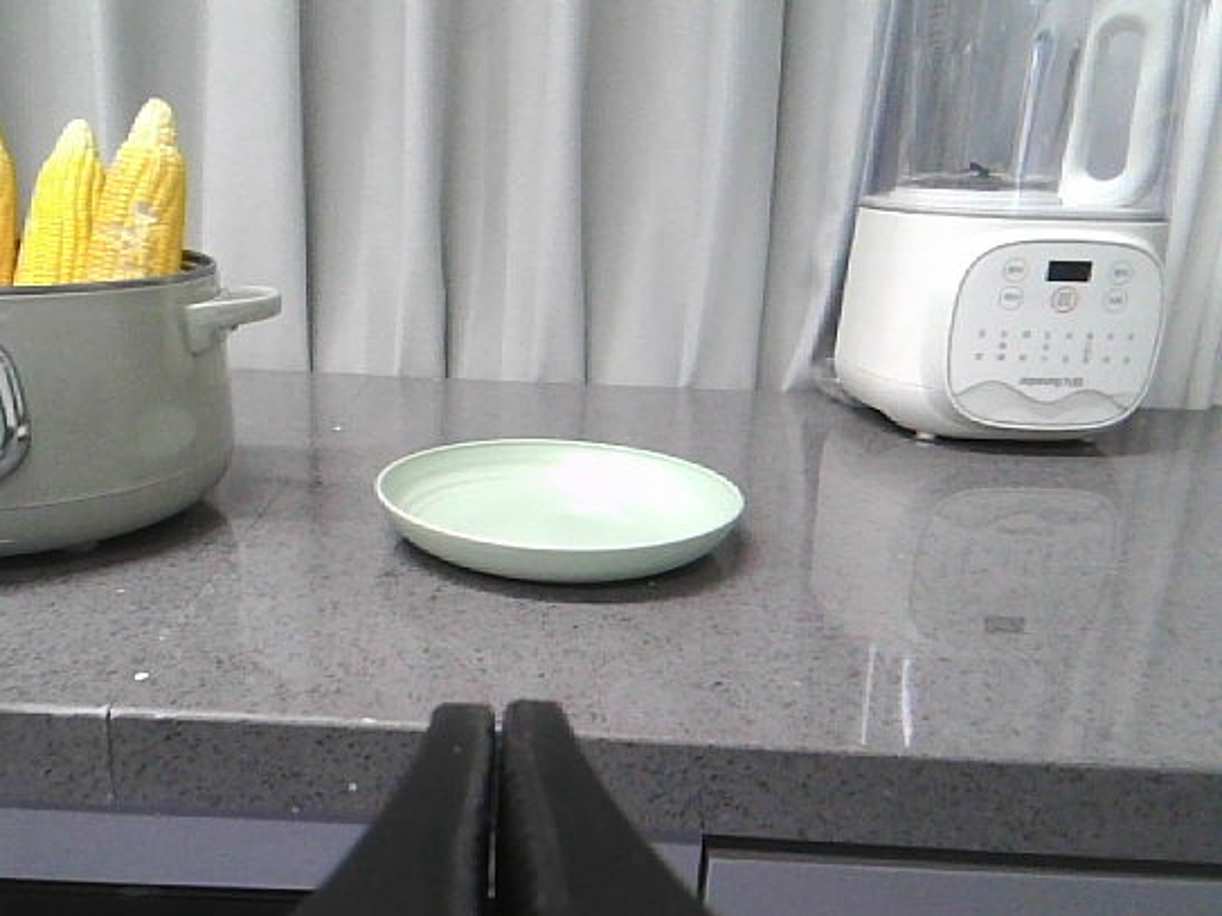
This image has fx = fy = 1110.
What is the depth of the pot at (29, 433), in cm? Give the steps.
Real span ≈ 12.1 cm
Endpoints: (28, 551), (31, 286)
Span in the image = √((31 - 28)² + (551 - 286)²) = 265 px
Distance from the camera = focal length × real span / span in the image = 1110 × 12.1 / 265 = 50.7 cm
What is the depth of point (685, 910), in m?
0.079
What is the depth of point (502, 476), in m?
0.661
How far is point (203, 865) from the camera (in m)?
0.432
